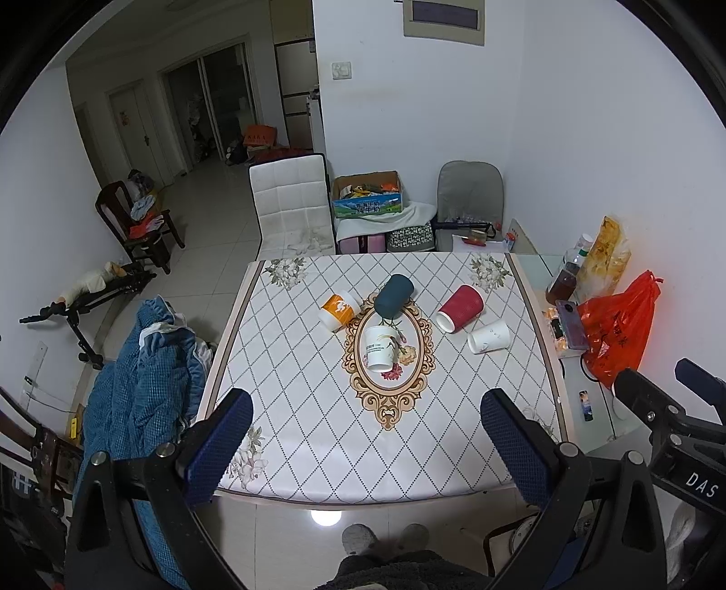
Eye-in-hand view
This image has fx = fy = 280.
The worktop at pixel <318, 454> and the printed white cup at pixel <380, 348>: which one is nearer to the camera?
the worktop

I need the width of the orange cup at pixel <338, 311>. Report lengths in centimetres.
Approximately 9.7 centimetres.

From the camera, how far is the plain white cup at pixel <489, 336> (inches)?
Depth: 23.6 inches.

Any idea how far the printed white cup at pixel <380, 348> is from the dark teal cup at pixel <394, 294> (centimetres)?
It comes to 15.7 centimetres.

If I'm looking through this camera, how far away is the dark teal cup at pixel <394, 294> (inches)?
The camera is 27.0 inches from the dark teal cup at pixel <394, 294>.

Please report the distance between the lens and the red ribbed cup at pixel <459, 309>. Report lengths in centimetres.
About 64.4 centimetres from the camera.

